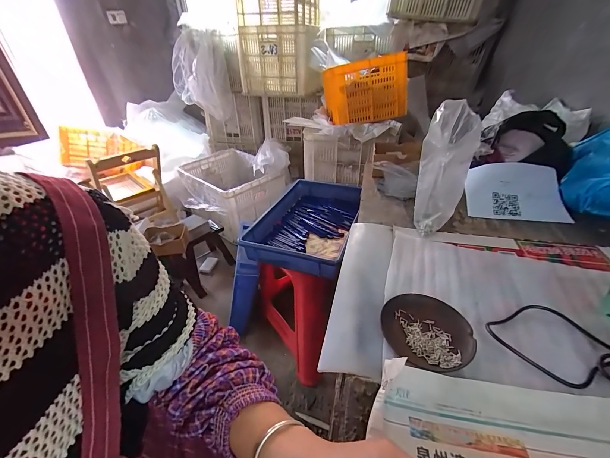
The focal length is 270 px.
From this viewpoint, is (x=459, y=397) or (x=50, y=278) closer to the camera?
(x=50, y=278)

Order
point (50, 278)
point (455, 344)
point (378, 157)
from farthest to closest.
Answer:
point (378, 157), point (455, 344), point (50, 278)

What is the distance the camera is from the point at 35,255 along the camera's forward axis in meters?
0.17

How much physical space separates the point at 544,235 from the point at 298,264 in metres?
0.52

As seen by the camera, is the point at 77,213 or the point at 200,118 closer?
the point at 77,213

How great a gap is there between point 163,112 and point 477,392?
2520 mm

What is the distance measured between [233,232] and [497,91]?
154.8 centimetres

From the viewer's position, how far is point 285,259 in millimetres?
688

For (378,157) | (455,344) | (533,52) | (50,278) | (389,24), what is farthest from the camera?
(389,24)

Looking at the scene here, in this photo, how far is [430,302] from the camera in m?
0.40

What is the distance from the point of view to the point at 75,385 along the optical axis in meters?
0.18

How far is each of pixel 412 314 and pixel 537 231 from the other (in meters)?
0.38

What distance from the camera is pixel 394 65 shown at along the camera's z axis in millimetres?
1154

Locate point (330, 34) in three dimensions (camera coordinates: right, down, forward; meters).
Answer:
(0.136, -1.038, 1.436)

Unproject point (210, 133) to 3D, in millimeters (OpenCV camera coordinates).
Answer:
(-694, -697, 1972)

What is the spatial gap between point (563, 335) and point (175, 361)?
0.48 metres

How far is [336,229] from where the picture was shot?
846mm

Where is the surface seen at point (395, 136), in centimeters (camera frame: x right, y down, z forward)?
(40.9, -41.6, 121.6)

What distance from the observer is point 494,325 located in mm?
375

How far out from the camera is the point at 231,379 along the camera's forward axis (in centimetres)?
29.1

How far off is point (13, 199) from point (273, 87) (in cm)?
162.2

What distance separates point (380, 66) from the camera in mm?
1181

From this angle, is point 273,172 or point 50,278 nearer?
point 50,278
